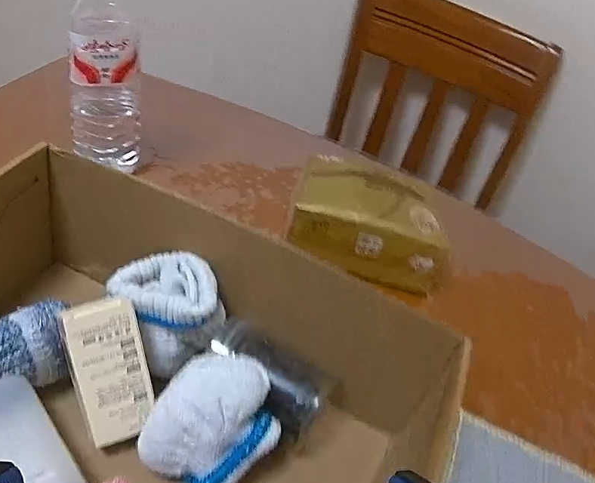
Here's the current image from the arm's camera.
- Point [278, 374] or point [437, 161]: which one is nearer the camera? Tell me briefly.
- Comparing point [278, 374] and point [437, 161], the smaller distance from the camera belongs to point [278, 374].
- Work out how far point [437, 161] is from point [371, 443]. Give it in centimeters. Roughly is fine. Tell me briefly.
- distance from point [437, 161] to point [371, 443] is roughly 86 cm
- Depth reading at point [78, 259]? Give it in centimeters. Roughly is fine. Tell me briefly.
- Point [78, 259] appears at a camera distance of 38 cm.
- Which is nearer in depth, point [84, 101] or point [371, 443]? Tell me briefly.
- In the comparison between point [84, 101] and point [371, 443], the closer to the camera is point [371, 443].
